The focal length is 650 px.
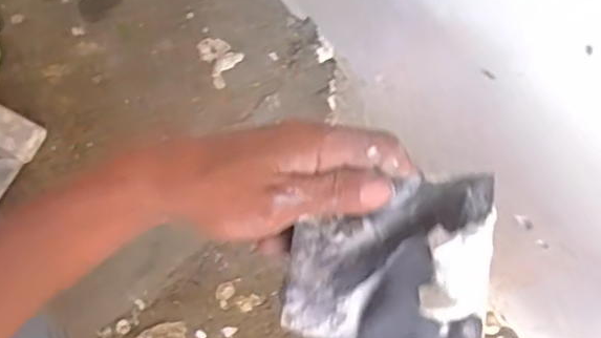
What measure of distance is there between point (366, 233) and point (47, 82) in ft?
1.266

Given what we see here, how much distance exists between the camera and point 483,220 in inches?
12.57

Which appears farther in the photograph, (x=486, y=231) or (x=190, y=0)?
(x=190, y=0)

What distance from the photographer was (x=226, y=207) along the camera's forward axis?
30.7 cm

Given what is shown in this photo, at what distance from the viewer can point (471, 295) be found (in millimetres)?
312

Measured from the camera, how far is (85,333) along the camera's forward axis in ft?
2.179

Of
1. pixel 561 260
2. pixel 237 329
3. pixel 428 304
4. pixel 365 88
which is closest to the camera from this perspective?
pixel 428 304

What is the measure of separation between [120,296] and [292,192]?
0.406 meters

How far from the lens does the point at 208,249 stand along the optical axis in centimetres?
70.4

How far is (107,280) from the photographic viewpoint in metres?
0.642

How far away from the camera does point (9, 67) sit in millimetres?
589

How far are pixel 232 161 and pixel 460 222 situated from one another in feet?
0.379

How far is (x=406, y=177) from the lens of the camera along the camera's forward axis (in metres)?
0.332

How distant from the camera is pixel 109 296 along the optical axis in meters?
0.653

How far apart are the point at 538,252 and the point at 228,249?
1.070 feet

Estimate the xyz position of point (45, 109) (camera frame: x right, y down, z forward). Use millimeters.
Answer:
(-231, -54, 588)

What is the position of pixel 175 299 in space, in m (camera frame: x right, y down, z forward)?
(-0.133, 0.139, 0.699)

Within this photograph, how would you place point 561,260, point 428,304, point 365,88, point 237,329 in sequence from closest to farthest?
point 428,304 → point 561,260 → point 365,88 → point 237,329

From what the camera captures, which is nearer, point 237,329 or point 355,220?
point 355,220

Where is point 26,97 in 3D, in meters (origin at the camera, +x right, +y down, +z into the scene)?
(-0.247, -0.065, 0.586)

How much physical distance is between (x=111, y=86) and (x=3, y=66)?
0.323 ft

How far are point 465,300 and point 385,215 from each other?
56mm

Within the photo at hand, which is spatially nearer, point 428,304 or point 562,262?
point 428,304
